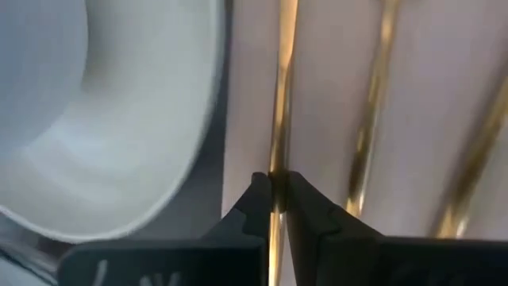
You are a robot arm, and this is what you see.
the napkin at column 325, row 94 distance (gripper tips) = 4.2 centimetres
